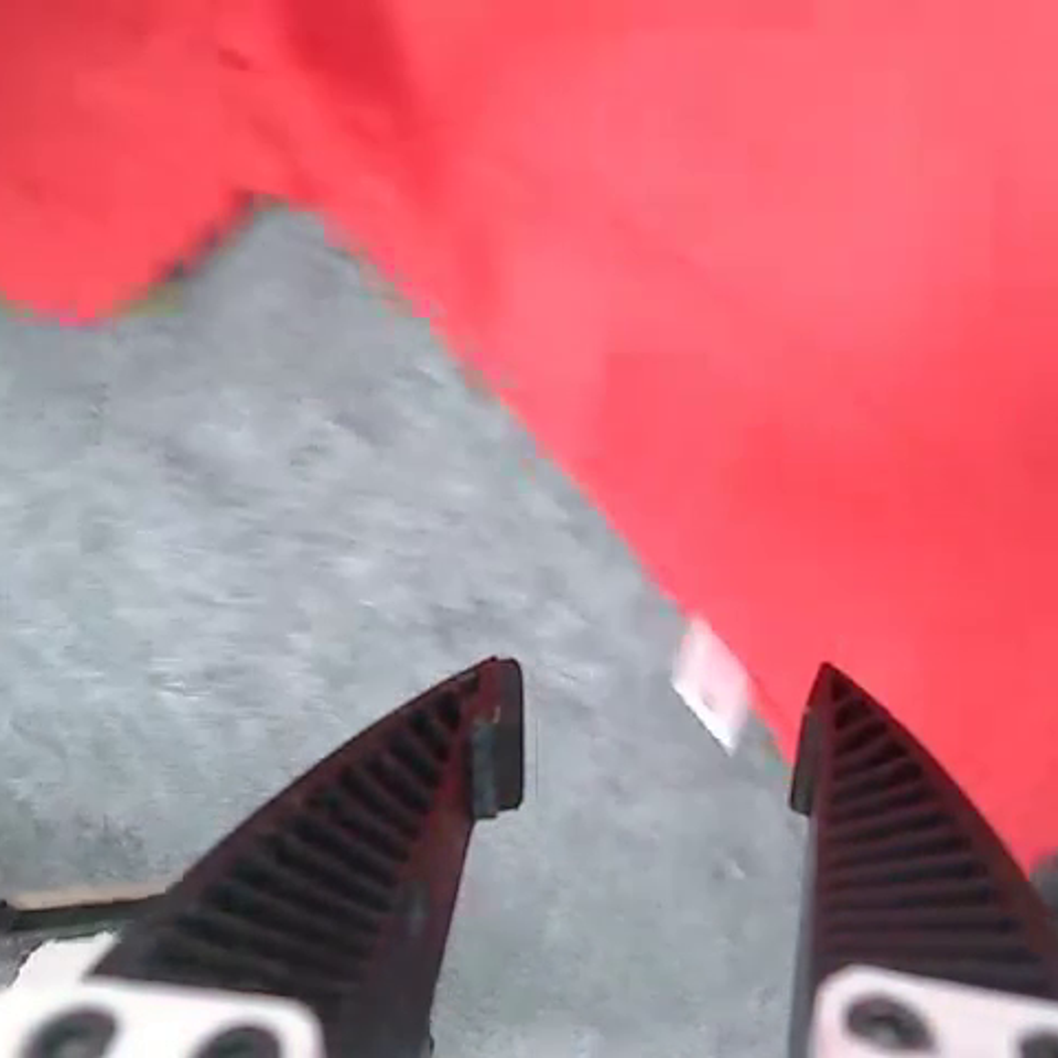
[request] Could you tell me the width of the small white tag? Measure in centimeters.
[reply] 1.4
[request] What distance is the small white tag from the camera at? Measure in centimeters.
[reply] 20.0
